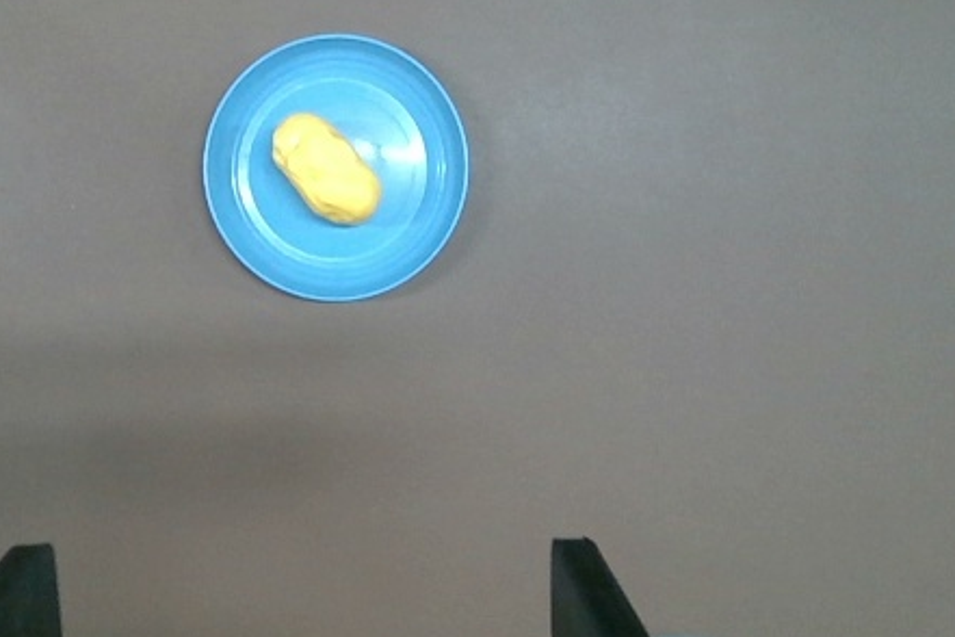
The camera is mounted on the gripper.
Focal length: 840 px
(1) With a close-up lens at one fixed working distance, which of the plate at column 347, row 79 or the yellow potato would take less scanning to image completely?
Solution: the yellow potato
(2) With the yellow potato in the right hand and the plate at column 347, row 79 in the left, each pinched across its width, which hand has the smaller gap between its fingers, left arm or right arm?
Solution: right arm
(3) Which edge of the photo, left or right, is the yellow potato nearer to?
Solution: left
